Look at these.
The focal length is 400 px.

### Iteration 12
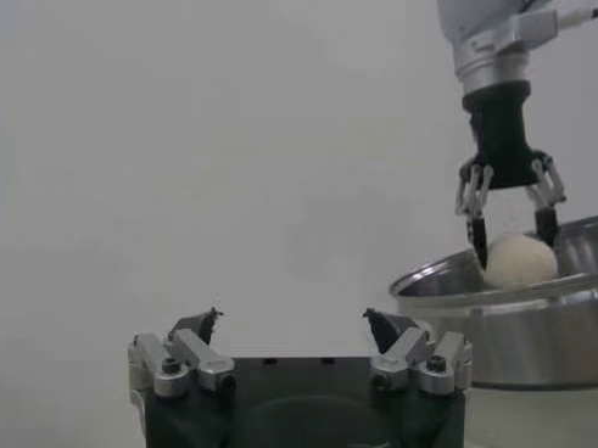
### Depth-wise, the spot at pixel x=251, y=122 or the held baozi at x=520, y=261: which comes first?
Looks like the held baozi at x=520, y=261.

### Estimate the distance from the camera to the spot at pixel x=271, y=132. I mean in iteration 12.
54.6 cm, roughly.


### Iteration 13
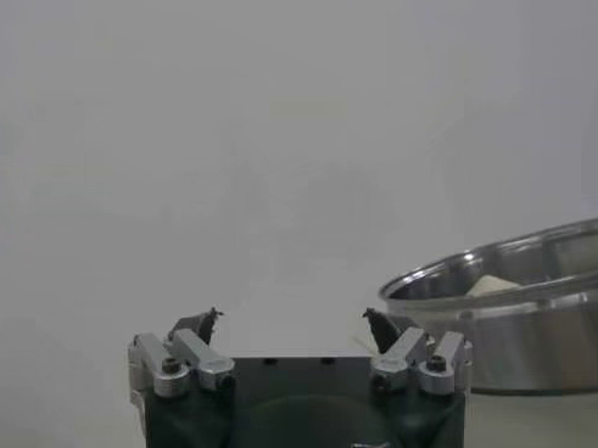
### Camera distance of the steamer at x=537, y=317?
The steamer at x=537, y=317 sits about 25.6 cm away.


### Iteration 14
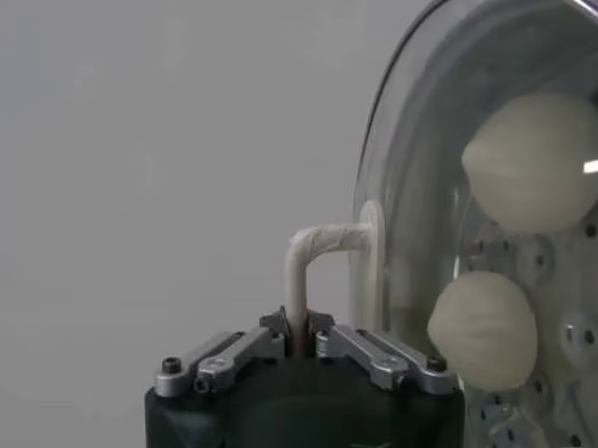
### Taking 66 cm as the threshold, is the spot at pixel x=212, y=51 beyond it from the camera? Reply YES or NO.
NO


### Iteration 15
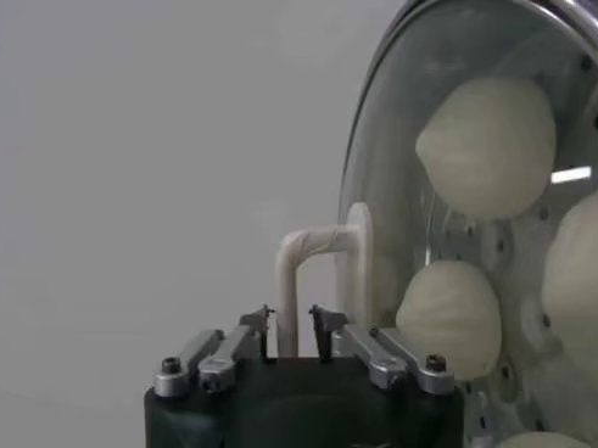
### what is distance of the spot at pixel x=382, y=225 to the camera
Maybe 29.7 cm.

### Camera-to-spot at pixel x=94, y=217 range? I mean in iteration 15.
Around 47.3 cm.

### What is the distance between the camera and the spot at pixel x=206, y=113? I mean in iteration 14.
Somewhere near 50.5 cm.

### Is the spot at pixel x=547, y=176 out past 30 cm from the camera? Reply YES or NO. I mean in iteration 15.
NO

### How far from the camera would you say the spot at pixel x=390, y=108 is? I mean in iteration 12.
Close to 54.1 cm.

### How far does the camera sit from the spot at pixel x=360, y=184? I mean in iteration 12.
Close to 54.9 cm.

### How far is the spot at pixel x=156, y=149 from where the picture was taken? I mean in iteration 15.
Its depth is about 49.0 cm.

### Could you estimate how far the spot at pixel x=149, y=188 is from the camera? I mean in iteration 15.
The camera is 48.4 cm from the spot at pixel x=149, y=188.

